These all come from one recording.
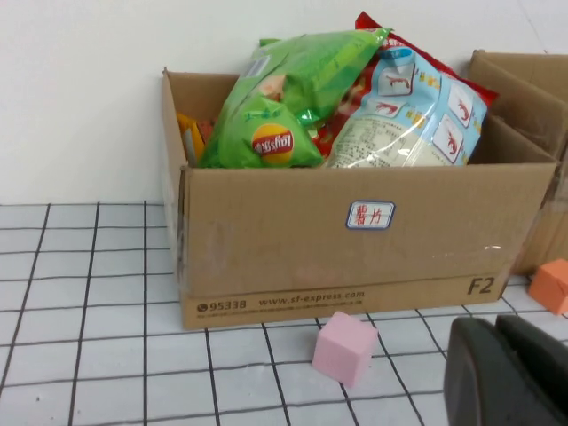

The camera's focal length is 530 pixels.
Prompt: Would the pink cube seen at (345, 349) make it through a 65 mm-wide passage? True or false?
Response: True

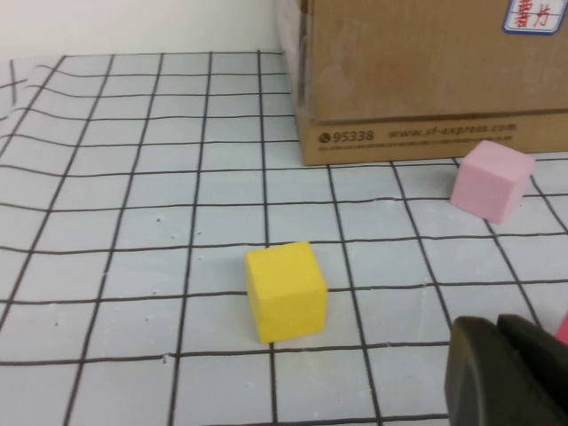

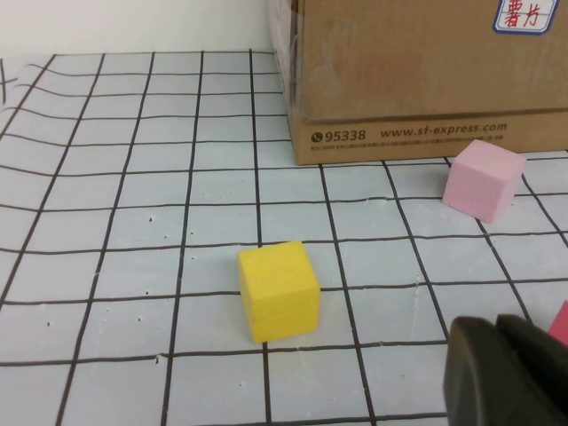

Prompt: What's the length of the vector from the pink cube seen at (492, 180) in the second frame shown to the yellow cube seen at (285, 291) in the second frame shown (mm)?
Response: 165 mm

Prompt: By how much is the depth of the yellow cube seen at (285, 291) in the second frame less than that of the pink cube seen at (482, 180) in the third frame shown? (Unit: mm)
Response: 83 mm

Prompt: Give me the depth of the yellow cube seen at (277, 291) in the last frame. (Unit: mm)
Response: 258 mm

